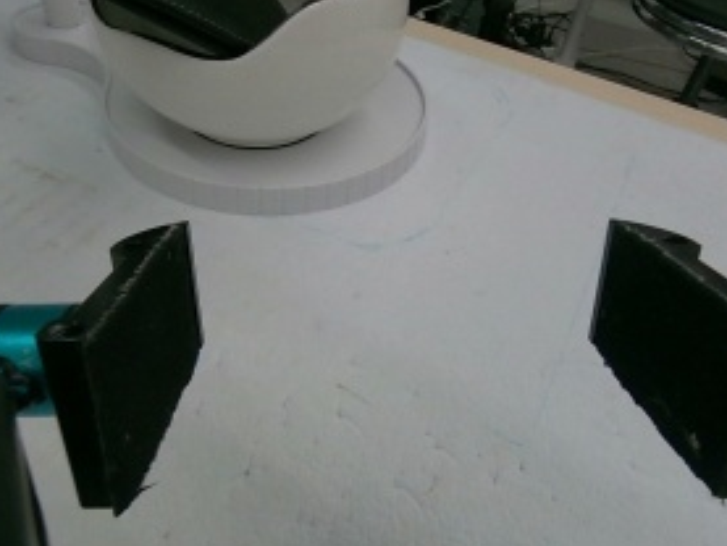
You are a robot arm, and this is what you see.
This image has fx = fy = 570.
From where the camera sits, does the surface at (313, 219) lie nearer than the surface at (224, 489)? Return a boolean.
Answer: false
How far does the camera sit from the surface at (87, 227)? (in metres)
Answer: 0.238 m
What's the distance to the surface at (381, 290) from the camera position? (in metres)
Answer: 0.229 m
